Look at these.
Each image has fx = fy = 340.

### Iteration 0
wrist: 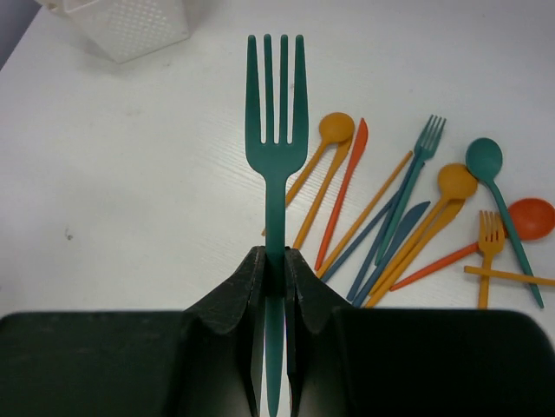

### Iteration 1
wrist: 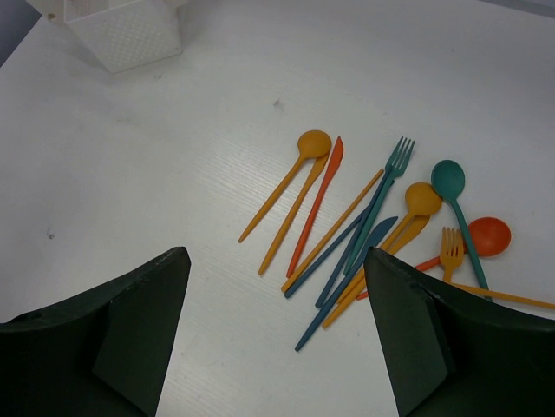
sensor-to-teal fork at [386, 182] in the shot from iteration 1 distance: 401 mm.
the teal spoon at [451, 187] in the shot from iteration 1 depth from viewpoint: 385 mm.

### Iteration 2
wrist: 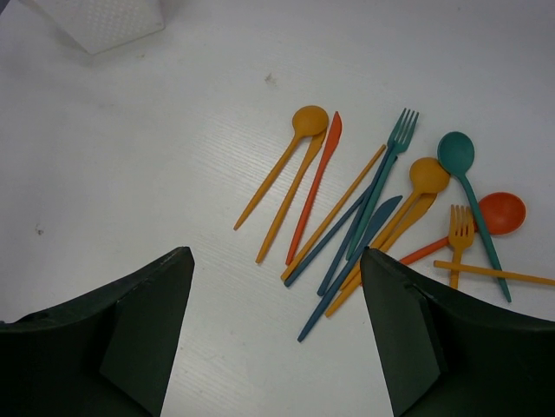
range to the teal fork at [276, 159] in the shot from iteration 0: 125 mm.

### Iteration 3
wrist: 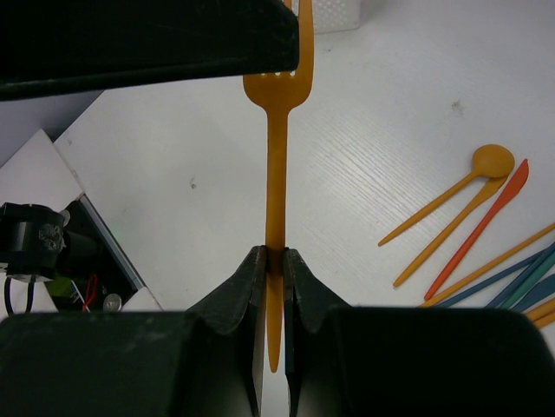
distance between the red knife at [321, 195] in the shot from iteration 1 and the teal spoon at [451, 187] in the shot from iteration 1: 147 mm.
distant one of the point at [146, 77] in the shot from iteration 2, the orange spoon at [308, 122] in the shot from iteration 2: The point at [146, 77] in the shot from iteration 2.
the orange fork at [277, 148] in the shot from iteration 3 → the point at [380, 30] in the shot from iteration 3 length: 437 mm.
